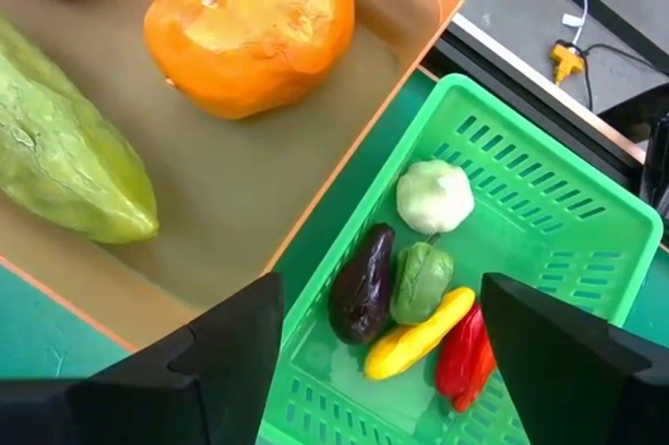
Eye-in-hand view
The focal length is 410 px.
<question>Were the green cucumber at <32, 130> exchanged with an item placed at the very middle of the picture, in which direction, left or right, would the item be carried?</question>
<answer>left</answer>
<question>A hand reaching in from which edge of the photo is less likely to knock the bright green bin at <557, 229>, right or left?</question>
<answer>left</answer>
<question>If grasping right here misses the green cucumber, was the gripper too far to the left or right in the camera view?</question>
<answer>right</answer>
